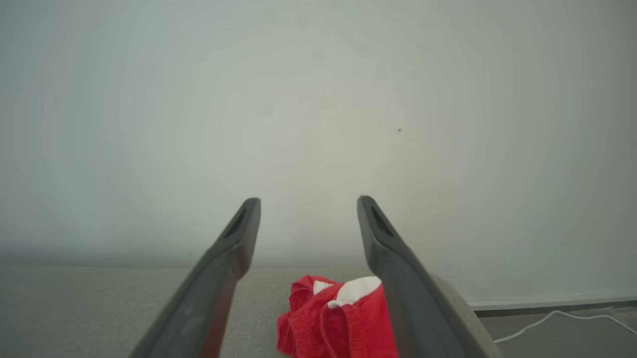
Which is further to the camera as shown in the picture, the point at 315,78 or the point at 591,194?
the point at 591,194

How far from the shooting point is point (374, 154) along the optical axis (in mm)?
429

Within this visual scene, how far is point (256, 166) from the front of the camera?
42.7 cm

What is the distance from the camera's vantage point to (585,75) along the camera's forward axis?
1.268 feet

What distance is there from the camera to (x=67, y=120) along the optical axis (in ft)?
1.194

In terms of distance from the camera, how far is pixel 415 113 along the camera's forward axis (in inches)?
15.65

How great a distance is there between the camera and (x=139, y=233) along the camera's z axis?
1.601ft

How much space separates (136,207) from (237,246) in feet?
1.608

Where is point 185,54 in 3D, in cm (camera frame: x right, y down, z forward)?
(-18.8, -20.1, 33.8)

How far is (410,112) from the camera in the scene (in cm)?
39.6

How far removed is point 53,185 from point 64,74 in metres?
0.208

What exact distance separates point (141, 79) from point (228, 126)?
13.5 centimetres

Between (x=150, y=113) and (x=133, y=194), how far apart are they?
0.530 feet

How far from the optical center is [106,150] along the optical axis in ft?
1.291

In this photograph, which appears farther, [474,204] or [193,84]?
[474,204]

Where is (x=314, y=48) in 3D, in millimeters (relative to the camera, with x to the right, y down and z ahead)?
(-8, -211, 345)

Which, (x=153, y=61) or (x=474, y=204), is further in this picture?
(x=474, y=204)

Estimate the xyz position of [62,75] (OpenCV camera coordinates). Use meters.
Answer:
(-0.372, -0.177, 0.333)

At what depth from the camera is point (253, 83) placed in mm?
361

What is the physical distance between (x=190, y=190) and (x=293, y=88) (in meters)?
0.258

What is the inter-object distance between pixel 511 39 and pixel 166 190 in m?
0.611
